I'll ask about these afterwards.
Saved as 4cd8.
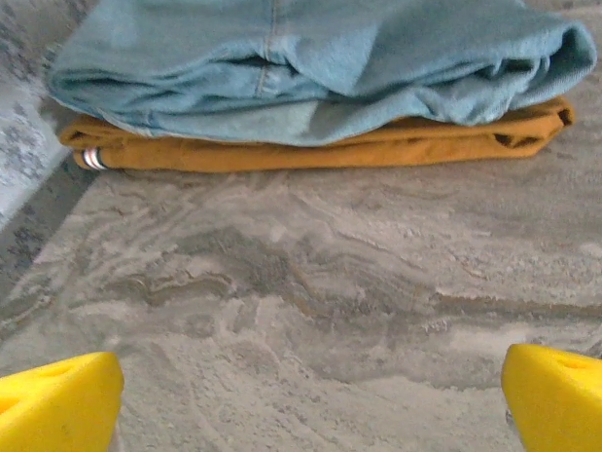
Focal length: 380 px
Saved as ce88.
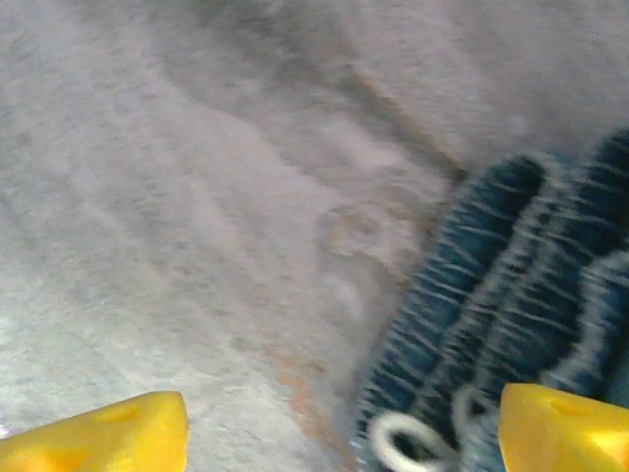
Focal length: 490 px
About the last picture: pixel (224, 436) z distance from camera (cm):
19.4
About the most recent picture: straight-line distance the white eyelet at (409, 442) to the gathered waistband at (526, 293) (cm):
7.0
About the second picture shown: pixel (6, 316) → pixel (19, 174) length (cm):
4.8
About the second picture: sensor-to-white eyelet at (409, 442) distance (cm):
17.8
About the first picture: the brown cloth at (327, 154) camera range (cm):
27.2
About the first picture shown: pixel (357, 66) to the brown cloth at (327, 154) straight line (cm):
6.2
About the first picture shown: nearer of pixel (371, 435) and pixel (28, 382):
pixel (28, 382)
